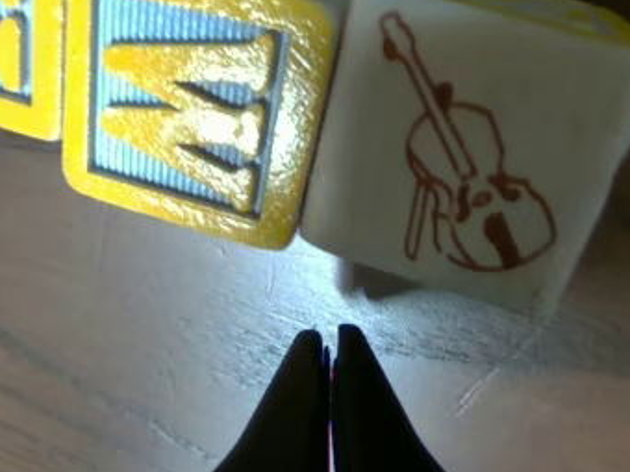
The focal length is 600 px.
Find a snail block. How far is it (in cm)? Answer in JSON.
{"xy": [206, 13], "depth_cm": 6.2}
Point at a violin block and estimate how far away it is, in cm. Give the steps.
Pixel: (499, 78)
Edges: (331, 95), (613, 173)
Span in the image = √((613 − 331)² + (173 − 95)²) = 293 px
Real span ≈ 2.9 cm
Depth = focal length × real span / span in the image = 600 × 2.9 / 293 = 5.9 cm
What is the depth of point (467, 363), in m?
0.11
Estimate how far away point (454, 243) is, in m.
0.07
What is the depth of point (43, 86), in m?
0.07
